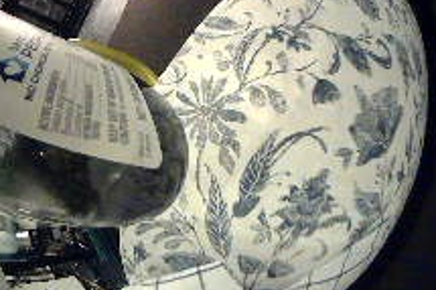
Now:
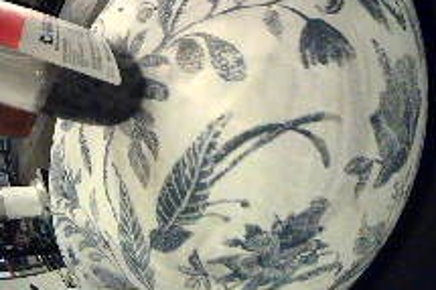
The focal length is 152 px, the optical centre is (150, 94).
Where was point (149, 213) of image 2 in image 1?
[233, 191]
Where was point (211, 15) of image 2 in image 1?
[268, 73]
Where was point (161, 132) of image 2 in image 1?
[242, 141]
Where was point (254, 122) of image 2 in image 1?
[290, 132]
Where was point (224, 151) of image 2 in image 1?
[277, 147]
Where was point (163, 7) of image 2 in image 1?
[236, 63]
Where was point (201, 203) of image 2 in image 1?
[266, 177]
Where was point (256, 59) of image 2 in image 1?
[291, 101]
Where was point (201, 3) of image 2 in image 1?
[262, 64]
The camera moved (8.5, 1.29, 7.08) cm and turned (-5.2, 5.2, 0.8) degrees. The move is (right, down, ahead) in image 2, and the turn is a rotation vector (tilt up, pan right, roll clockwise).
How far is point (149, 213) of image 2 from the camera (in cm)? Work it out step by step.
Match in image 1: (233, 191)
Lens distortion: too large to triangulate
Depth by eye ≈ 9.1 cm
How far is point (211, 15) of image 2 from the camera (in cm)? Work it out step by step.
Match in image 1: (268, 73)
Lens distortion: too large to triangulate
Depth by eye ≈ 9.1 cm
